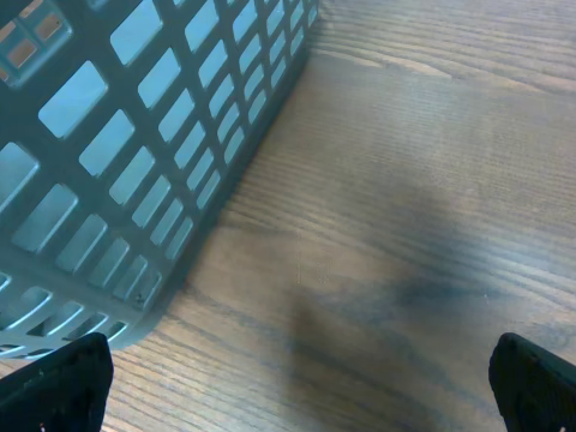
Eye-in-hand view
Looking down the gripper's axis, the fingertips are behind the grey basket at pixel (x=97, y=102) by 0.068 metres.
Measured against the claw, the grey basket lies left.
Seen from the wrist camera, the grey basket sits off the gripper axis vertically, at 0.048 metres up.
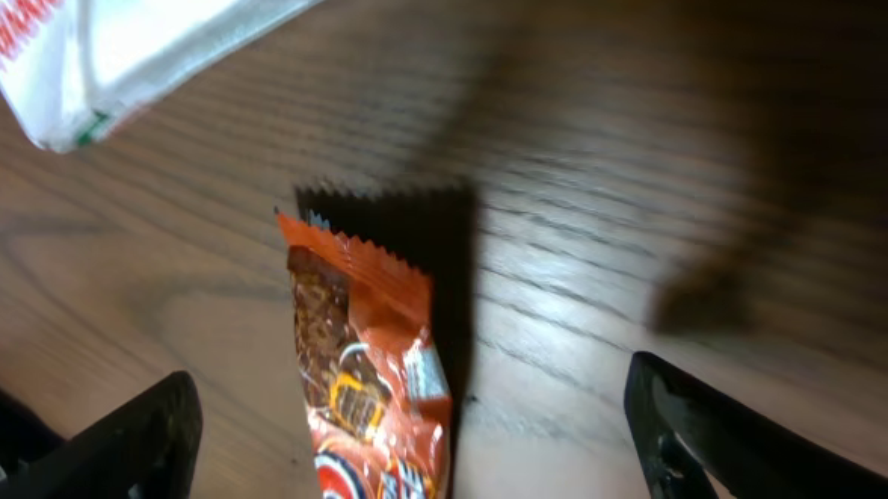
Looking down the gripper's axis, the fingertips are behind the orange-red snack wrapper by 0.021 metres.
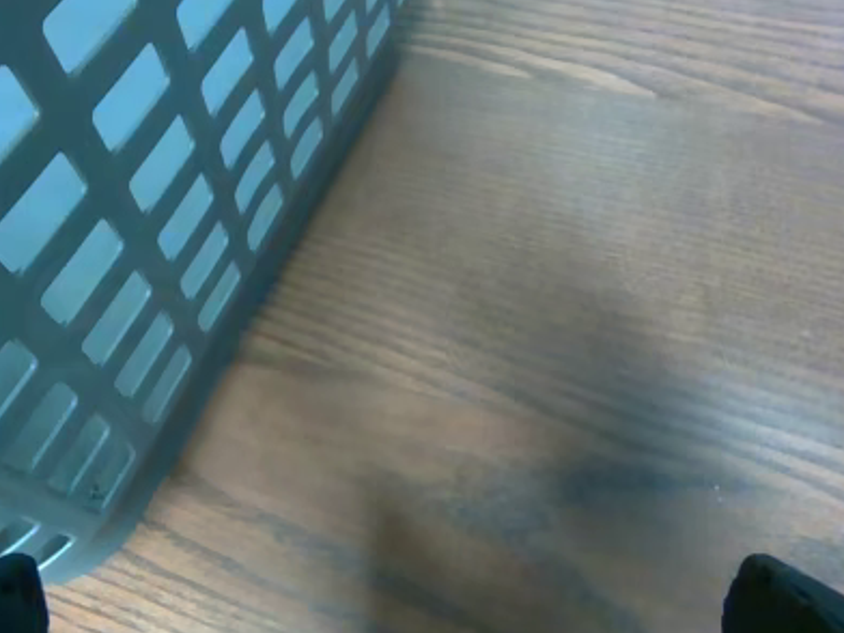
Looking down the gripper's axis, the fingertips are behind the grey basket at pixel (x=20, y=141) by 0.068 metres.
